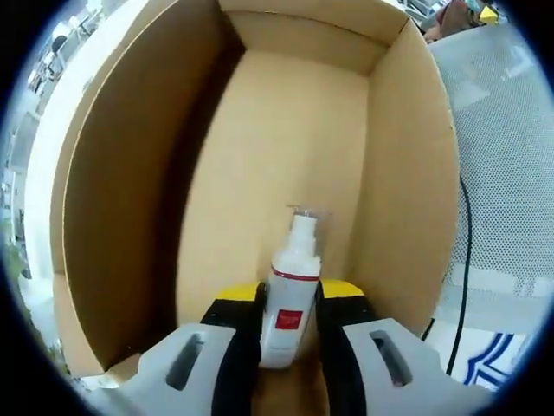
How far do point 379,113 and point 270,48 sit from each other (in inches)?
4.54

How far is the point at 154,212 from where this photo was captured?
0.360 ft

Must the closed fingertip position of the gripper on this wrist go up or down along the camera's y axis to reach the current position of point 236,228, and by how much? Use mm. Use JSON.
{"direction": "up", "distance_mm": 31}

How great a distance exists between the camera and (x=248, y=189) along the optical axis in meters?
0.130

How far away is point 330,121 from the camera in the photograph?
0.139m

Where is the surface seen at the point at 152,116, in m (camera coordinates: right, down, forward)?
(-0.082, -0.053, 0.083)

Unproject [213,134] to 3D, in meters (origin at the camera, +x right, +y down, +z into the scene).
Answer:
(-0.056, -0.053, 0.131)

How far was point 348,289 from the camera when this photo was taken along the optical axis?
89 mm

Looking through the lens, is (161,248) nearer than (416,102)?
No

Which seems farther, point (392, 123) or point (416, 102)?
point (392, 123)

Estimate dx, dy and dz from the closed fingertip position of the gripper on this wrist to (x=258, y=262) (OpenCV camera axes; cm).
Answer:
(-1.7, -0.7, 0.3)

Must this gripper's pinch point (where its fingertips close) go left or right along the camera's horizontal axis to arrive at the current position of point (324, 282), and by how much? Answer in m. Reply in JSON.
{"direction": "right", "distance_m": 0.026}

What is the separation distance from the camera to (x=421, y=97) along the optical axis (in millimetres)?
63

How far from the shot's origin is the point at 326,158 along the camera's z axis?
13.7 cm

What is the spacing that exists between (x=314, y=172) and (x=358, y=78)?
0.112m

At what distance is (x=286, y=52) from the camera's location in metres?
0.132

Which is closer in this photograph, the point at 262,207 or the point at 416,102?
the point at 416,102

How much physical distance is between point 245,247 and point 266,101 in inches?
4.56

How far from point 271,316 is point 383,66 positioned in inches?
7.90

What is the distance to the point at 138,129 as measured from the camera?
75 mm

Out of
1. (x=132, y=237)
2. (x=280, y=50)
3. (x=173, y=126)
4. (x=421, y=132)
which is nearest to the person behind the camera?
(x=421, y=132)

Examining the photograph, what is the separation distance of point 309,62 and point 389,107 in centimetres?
9.5

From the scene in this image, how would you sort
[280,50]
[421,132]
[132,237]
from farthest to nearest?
[280,50]
[132,237]
[421,132]

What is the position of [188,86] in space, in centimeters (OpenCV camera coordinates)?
(-7.4, -8.8, 10.5)

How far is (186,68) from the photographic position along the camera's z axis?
0.093m

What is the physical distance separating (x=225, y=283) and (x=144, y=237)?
0.070 metres

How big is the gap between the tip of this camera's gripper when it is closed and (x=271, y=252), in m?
0.016
